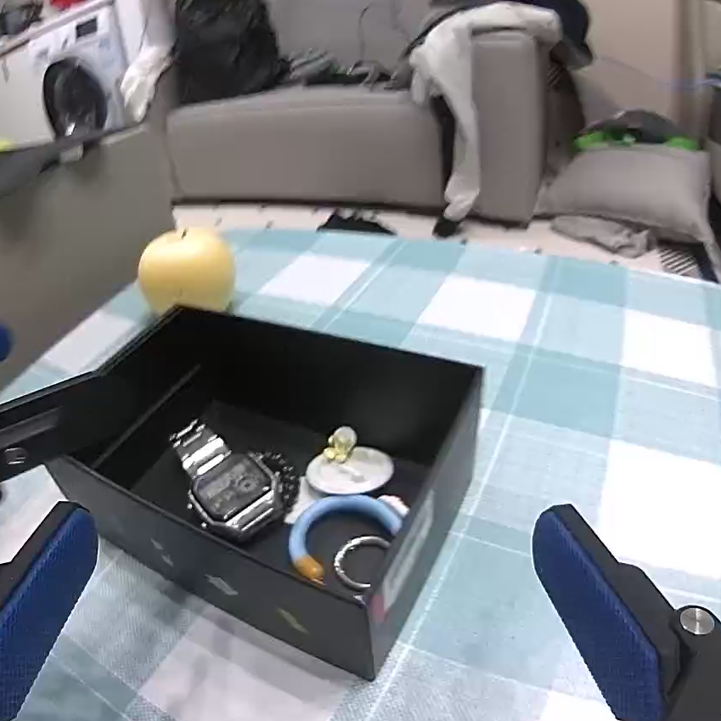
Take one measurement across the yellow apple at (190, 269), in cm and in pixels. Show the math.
True size ≈ 7.3 cm
Edges: (138, 272), (235, 267)
Apparent size = √((235 − 138)² + (272 − 267)²) = 97 px
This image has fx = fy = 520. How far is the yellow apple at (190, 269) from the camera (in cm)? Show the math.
Depth = focal length × true size ÷ apparent size = 520 × 7.3 ÷ 97 = 39.1 cm
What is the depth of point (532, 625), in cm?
18.3
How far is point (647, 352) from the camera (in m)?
0.308
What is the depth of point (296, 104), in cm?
133.5
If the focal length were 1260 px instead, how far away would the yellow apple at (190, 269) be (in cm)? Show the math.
Depth = focal length × true size ÷ apparent size = 1260 × 7.3 ÷ 97 = 94.8 cm
